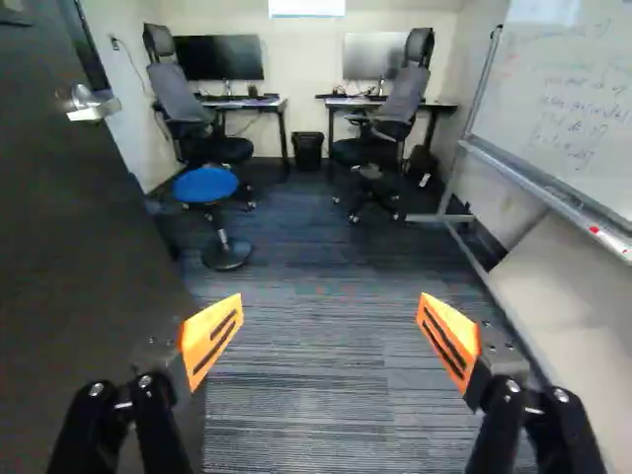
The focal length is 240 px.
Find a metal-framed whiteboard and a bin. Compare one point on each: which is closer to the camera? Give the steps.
Metal-framed whiteboard: pixel (573, 109), depth ~ 81.8 cm
Bin: pixel (307, 151), depth ~ 271.2 cm
Compare the depths: 81.8 < 271.2
Closer: metal-framed whiteboard
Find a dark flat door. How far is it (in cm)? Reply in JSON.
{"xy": [79, 258], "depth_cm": 44.1}
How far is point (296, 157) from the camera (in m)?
2.783
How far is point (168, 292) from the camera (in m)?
0.810
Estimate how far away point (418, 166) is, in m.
2.614
